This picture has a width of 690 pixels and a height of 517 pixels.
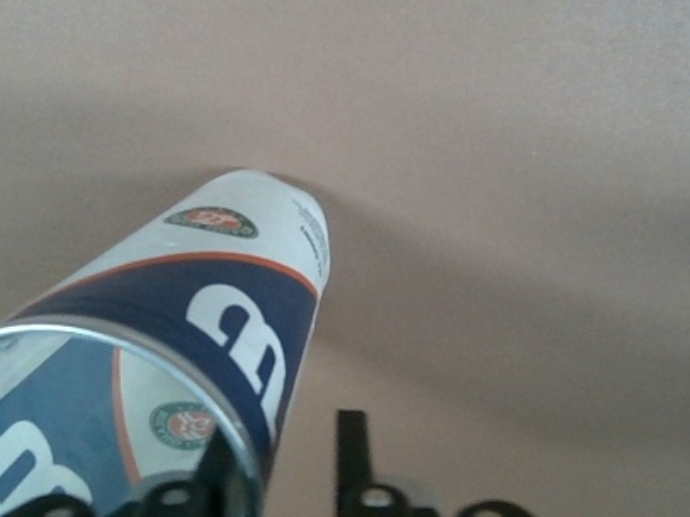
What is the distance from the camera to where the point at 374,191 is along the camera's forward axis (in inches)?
12.43

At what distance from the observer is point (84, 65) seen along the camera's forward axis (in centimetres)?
30.7

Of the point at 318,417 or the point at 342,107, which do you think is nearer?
the point at 342,107

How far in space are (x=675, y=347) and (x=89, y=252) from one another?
0.974ft

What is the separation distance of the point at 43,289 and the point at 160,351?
0.248 meters

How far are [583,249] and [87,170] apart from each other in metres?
0.245

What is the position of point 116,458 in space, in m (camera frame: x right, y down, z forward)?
(-0.063, 0.055, 0.182)

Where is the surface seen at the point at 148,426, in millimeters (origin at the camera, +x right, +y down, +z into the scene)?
(-57, 48, 192)

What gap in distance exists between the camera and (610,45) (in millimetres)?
292

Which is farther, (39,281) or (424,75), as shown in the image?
(39,281)

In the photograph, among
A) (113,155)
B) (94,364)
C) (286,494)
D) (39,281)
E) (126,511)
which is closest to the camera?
(126,511)

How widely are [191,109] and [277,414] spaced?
0.664ft

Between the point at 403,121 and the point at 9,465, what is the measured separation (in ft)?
0.711

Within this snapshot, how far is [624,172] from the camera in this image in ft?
1.006

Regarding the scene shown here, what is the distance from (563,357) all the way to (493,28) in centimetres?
16.4

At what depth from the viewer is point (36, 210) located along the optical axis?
328mm

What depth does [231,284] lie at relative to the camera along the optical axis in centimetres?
15.9

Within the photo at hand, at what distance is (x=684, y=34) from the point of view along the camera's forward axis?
28.9cm

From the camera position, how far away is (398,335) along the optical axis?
33.5 cm

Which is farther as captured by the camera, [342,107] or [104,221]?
[104,221]

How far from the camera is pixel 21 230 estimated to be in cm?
33.1

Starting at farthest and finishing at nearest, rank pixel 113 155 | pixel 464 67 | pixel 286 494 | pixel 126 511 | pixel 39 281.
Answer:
pixel 286 494 > pixel 39 281 > pixel 113 155 > pixel 464 67 > pixel 126 511

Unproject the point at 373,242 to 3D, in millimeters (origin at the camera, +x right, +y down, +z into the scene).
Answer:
(14, -8, 322)
